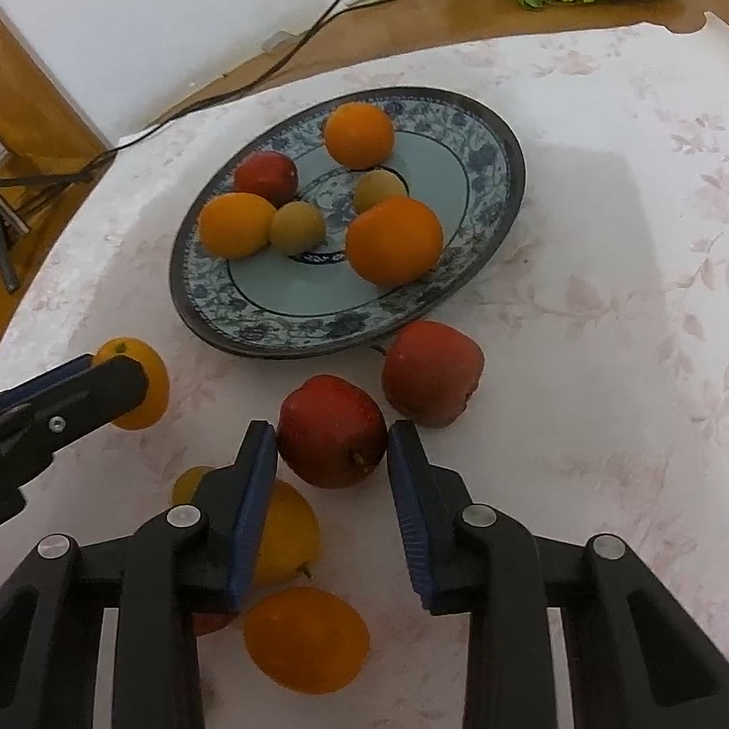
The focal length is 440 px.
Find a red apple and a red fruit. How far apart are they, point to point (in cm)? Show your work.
Red apple: at (268, 174), depth ≈ 20.8 cm
Red fruit: at (331, 428), depth ≈ 11.4 cm
Gap in the image plane ≈ 10.6 cm
Depth gap = 20.8 − 11.4 = 9.4 cm
Distance = √(gap in the image plane² + depth gap²) = √(10.6² + 9.4²) = 14.2 cm
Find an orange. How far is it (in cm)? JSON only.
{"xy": [303, 635], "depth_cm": 9.2}
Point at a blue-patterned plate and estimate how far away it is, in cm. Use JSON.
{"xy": [271, 306], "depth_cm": 18.9}
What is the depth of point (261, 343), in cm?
16.9
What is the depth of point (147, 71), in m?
0.42
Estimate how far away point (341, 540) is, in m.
0.13
